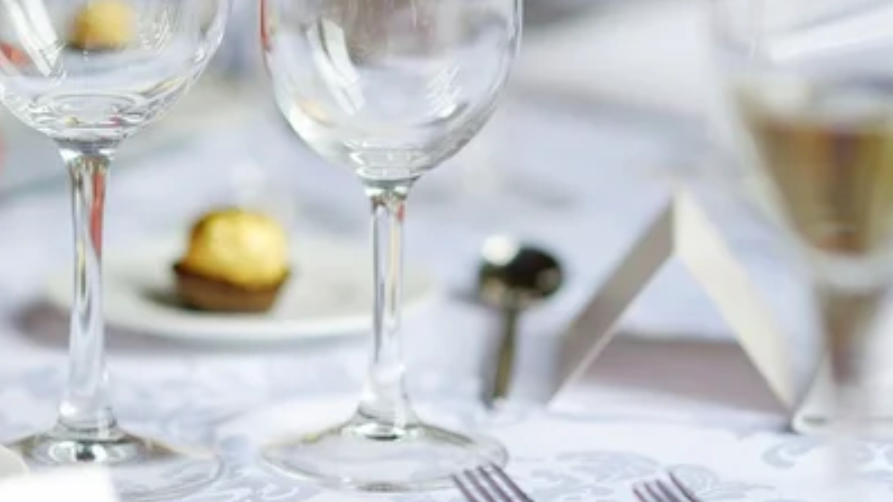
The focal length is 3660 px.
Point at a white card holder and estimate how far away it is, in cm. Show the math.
Pixel: (718, 284)
Opposite edges: (603, 282), (799, 332)
Span in the image = √((799 − 603)² + (332 − 282)²) = 202 px
Real span ≈ 6.0 cm
Depth = focal length × real span / span in the image = 3660 × 6.0 / 202 = 108.7 cm
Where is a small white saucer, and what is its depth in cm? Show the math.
Pixel: (289, 318)
Opposite edges: (50, 296), (433, 296)
Span in the image = 433 − 50 = 383 px
Real span ≈ 12.0 cm
Depth = focal length × real span / span in the image = 3660 × 12.0 / 383 = 114.7 cm
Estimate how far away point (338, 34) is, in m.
0.984
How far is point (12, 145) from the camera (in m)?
1.319
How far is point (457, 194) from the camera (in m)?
1.310
